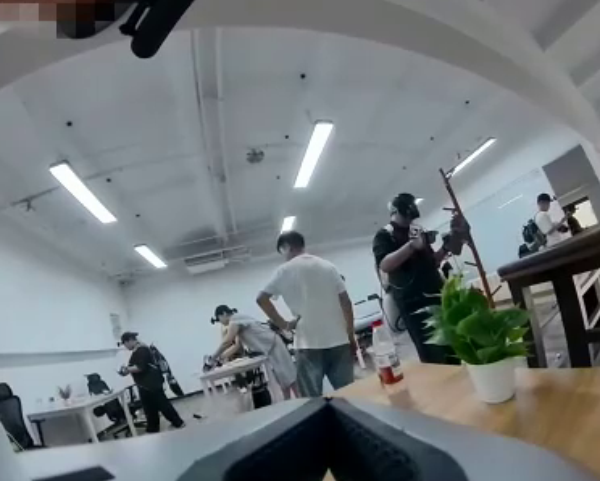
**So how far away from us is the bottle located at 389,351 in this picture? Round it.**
approximately 0.6 metres

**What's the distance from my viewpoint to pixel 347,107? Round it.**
approximately 3.6 metres

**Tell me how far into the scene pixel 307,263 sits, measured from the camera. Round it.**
approximately 1.7 metres

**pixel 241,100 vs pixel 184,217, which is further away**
pixel 184,217

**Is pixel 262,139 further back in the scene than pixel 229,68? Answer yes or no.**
yes

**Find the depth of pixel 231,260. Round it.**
approximately 6.5 metres

